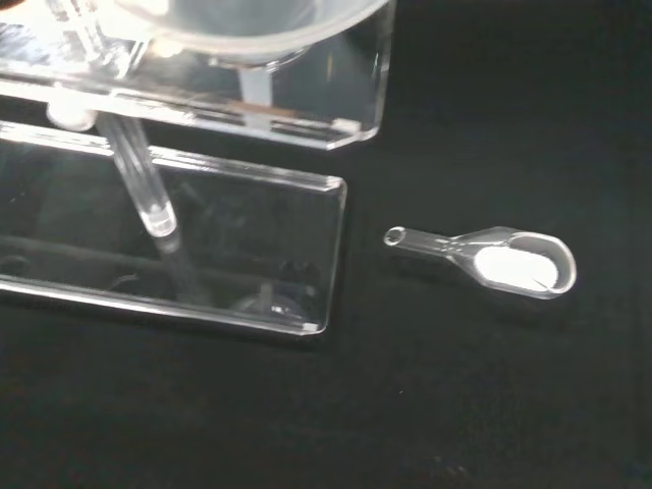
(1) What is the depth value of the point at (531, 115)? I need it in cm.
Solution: About 40.3 cm.
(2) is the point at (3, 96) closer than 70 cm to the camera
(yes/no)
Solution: yes
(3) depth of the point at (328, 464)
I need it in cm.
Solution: I'd say 31.2 cm.
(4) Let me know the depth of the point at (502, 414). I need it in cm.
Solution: Looks like 32.9 cm.
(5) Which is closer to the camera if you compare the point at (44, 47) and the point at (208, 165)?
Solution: Going with the point at (44, 47).
